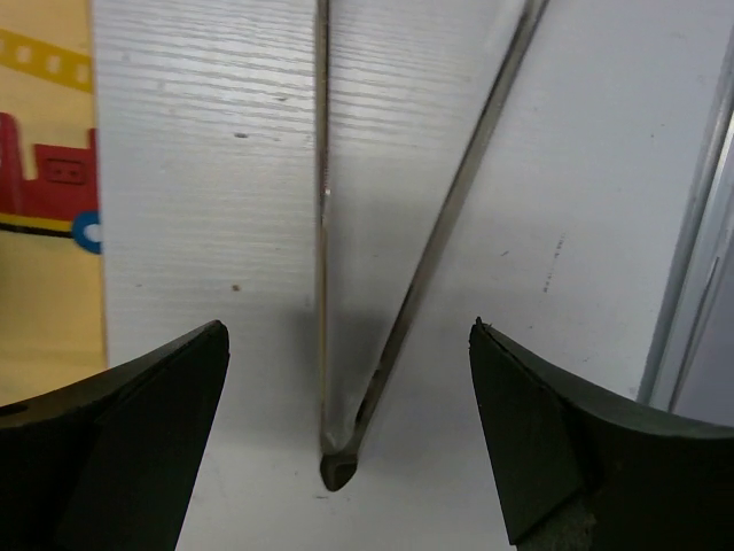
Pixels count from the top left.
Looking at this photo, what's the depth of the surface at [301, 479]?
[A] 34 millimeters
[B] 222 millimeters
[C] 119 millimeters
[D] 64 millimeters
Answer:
[B]
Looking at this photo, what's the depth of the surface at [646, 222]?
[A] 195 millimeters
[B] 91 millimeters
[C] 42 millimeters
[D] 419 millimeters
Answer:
[A]
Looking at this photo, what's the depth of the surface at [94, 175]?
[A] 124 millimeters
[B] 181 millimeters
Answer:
[B]
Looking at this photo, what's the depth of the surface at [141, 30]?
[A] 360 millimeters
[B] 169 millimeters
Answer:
[B]
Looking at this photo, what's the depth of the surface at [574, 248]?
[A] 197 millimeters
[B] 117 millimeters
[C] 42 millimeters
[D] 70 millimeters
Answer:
[A]
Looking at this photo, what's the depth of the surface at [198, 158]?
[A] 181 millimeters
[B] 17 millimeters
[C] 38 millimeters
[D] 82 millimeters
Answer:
[A]
